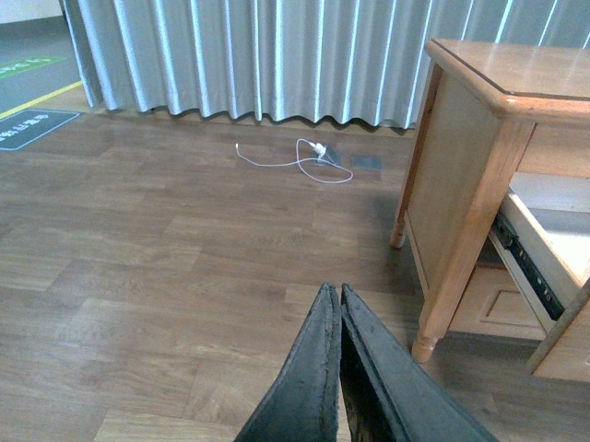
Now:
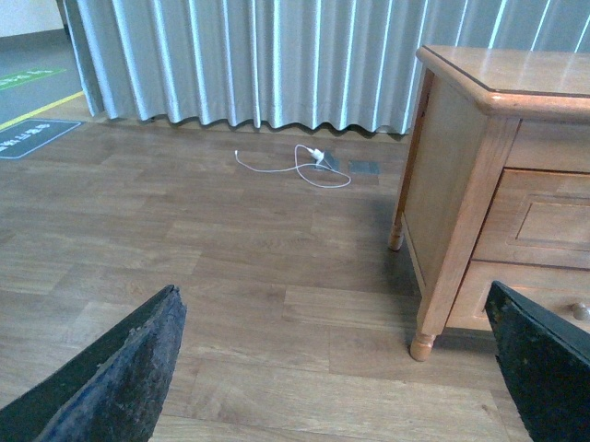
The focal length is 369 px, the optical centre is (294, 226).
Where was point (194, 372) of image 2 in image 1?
[193, 372]
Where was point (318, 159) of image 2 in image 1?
[320, 154]
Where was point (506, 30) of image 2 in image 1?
[514, 23]
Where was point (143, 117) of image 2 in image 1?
[142, 108]
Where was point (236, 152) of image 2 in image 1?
[237, 145]
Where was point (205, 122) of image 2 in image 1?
[205, 114]
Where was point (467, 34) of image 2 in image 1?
[474, 28]
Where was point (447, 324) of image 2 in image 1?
[450, 328]
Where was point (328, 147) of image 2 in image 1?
[330, 141]
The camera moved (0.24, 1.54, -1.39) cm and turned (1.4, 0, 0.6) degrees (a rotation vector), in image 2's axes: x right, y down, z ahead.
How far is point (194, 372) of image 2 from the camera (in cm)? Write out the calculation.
In image 1: (193, 372)
Lens distortion: small
With the camera's turn undone = (193, 372) rotated by (-1.4, 0, -0.6) degrees = (194, 384)
Disparity in y = 384 - 372 = 12 px
Pixels from centre = 384 - 226 = 158 px
Depth = (focal length × move down - pixels from centre × move ahead) / disparity = (369 × 1.54 - 158 × (-1.39)) / 12 = (568.26 - (-219.62)) / 12 = 787.88 / 12 = 65.7 cm
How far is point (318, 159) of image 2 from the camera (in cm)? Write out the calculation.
In image 1: (320, 154)
Lens distortion: small
With the camera's turn undone = (320, 154) rotated by (-1.4, 0, -0.6) degrees = (319, 163)
Disparity in y = 163 - 159 = 4 px, too small to triangulate
Depth by eye ≈ 141.5 cm
